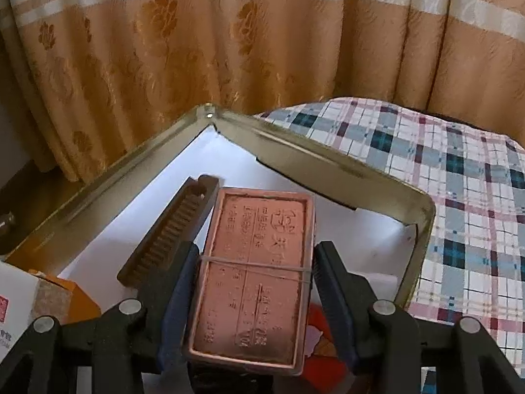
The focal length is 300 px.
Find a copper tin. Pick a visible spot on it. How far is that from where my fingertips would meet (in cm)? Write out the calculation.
Where the fingertips would meet: at (256, 254), depth ≈ 12.9 cm
Copper tin: at (249, 312), depth ≈ 9.6 cm
Ahead = object depth − fingertip depth = 9.6 − 12.9 = -3.3 cm
Right of the fingertips ≈ -0.3 cm
Down from the fingertips ≈ 1.2 cm
Distance = √(ahead² + right² + down²) = √((-3.3)² + (-0.3)² + 1.2²) = 3.5 cm
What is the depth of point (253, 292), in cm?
10.0
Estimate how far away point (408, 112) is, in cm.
30.6
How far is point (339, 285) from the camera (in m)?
0.088
